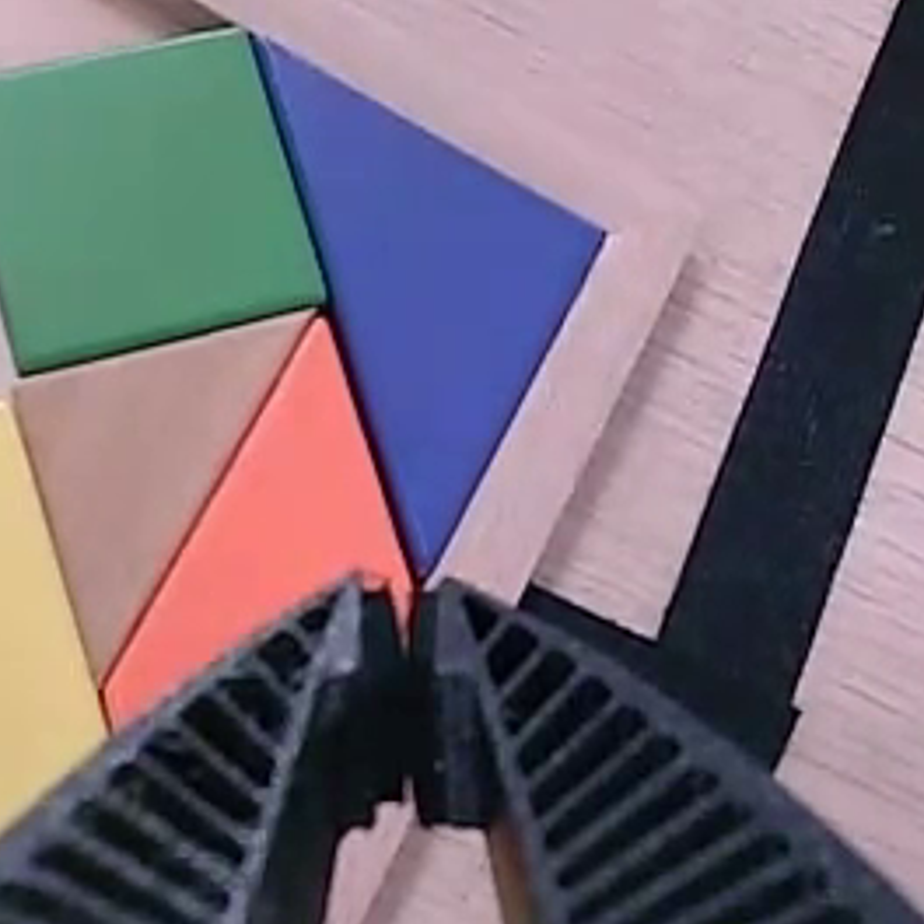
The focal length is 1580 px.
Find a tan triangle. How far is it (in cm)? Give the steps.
Pixel: (145, 474)
Edges: (14, 390), (204, 502)
Span in pixels = sqrt((204 - 14)^2 + (502 - 390)^2) = 221 px
Real span: about 2.4 cm
Distance = focal length * real span / span in pixels = 1580 * 2.4 / 221 = 17.2 cm
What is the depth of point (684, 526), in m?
0.20
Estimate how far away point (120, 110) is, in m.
0.18
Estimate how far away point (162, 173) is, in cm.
18.3
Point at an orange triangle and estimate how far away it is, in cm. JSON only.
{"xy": [267, 544], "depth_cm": 17.5}
